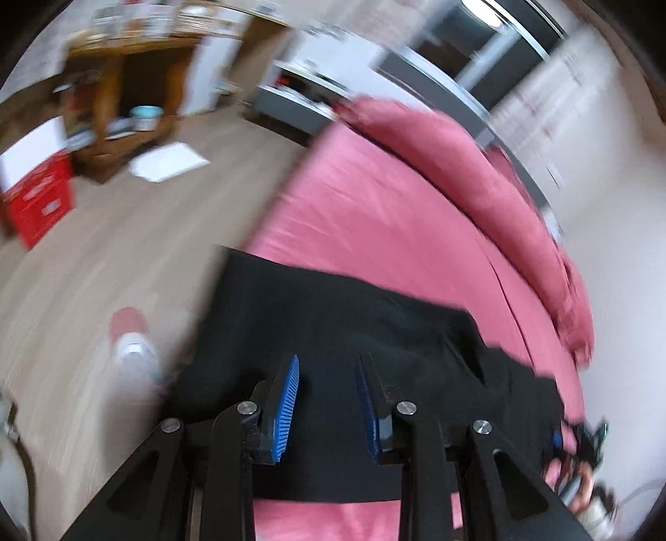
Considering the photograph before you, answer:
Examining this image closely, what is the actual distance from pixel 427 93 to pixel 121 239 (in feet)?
6.170

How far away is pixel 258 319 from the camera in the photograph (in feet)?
0.611

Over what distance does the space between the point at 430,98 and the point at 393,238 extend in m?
1.646

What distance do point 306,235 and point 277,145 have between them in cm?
131.2

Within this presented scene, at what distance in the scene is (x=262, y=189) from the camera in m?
1.024

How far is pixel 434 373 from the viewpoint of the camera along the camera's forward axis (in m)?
0.240

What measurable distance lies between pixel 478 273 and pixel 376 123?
0.467 metres

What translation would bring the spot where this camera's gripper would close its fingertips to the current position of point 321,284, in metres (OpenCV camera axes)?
(-0.006, -0.040, 0.105)

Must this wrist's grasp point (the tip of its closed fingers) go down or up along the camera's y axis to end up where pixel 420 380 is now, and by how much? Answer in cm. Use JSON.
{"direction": "down", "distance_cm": 5.2}

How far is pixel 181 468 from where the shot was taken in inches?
1.95

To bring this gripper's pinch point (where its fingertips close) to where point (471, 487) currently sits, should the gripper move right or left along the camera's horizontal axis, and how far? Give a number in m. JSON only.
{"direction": "right", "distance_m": 0.041}

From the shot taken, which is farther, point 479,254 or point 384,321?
point 479,254

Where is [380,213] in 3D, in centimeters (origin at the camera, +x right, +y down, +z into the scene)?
(8.4, -12.4, 39.1)

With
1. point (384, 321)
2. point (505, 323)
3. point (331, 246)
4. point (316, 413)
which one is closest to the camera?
point (316, 413)

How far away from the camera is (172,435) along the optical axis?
0.185 feet

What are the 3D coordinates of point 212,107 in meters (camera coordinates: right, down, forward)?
(-0.721, -1.140, 1.172)

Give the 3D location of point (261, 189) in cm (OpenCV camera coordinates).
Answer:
(-28.6, -43.5, 101.4)

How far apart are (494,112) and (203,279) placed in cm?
216.5

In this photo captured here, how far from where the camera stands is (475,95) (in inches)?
50.59

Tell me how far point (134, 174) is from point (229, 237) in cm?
51.7

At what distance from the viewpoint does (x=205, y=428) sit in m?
0.067

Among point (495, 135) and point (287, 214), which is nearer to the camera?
point (287, 214)

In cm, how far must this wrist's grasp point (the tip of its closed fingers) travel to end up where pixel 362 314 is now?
11.4

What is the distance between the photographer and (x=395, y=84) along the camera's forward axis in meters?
1.246

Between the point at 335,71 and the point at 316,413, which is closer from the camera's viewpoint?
the point at 316,413

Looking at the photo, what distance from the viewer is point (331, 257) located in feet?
0.920

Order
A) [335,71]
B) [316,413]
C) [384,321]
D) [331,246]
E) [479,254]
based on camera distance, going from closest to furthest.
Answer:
[316,413], [384,321], [331,246], [479,254], [335,71]
